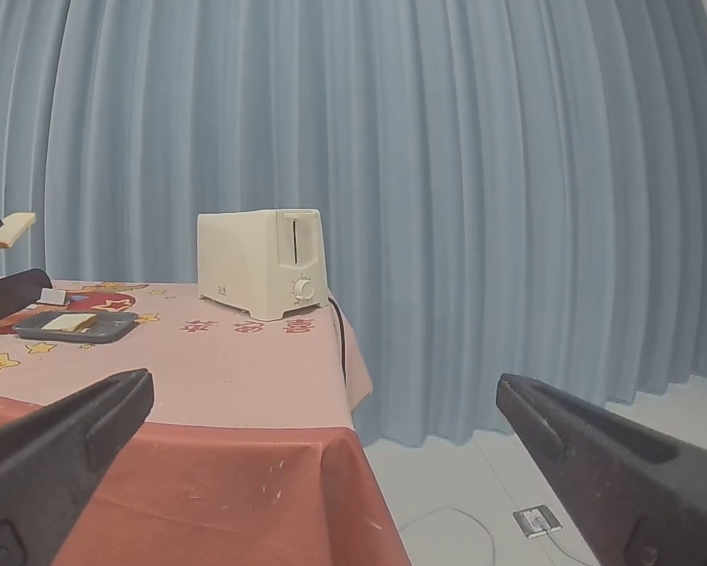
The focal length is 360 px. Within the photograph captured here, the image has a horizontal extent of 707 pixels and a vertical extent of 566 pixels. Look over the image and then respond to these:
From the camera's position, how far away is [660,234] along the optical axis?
1351mm

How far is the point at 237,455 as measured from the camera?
24.4 cm

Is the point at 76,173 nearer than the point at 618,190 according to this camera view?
Yes

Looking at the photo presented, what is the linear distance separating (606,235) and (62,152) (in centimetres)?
220.2

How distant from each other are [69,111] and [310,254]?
1.33 m

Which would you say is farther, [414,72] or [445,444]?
[445,444]

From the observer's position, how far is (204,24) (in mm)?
1089

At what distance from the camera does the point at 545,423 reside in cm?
9.1

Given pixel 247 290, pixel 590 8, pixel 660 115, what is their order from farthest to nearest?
pixel 660 115 → pixel 590 8 → pixel 247 290

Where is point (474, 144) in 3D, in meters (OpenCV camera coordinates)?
(0.448, -0.485, 1.234)

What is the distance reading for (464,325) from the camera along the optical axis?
134.9 cm

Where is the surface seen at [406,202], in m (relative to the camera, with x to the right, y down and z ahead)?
(0.188, -0.279, 1.263)

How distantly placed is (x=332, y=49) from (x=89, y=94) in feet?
3.34

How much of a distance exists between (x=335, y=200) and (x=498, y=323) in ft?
2.51

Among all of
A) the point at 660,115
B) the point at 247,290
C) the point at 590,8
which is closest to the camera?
the point at 247,290

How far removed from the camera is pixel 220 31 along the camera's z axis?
110.5cm

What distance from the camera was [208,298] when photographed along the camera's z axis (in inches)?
24.88

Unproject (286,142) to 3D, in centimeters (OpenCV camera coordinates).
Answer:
(-23.1, -48.0, 118.8)

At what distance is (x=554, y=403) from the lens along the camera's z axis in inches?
3.53

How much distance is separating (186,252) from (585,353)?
162.0cm

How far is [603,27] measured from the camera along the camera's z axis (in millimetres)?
1164

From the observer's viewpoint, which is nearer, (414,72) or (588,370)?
(414,72)

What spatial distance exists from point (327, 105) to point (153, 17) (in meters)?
0.80
